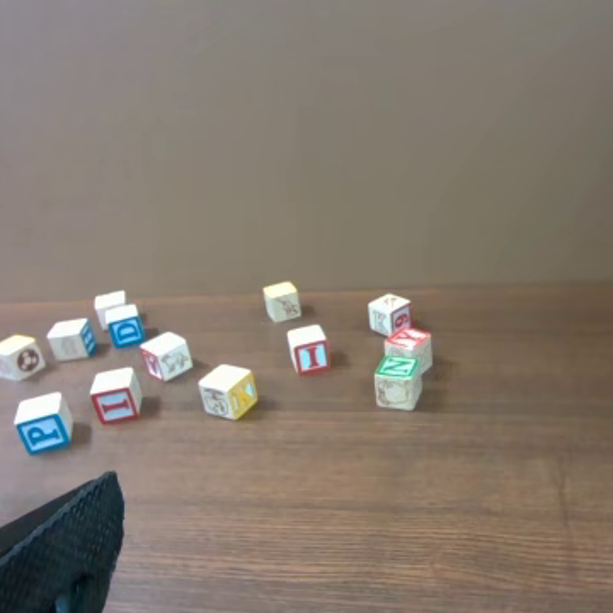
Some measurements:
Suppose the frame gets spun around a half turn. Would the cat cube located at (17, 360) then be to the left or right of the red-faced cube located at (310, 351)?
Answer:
Right.
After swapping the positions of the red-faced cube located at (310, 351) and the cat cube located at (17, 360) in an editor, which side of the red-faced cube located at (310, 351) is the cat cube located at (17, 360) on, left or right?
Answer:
Right.
